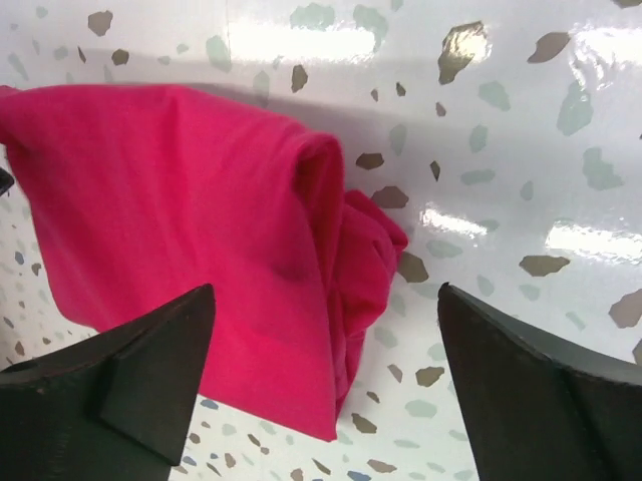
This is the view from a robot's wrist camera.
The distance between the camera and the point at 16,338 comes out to 43 cm.
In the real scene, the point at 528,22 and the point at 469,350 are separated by 12 cm, point to point.
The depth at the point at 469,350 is 12 cm.
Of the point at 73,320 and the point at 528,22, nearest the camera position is the point at 528,22.
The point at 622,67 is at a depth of 14 cm.
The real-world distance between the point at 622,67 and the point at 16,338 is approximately 56 cm.
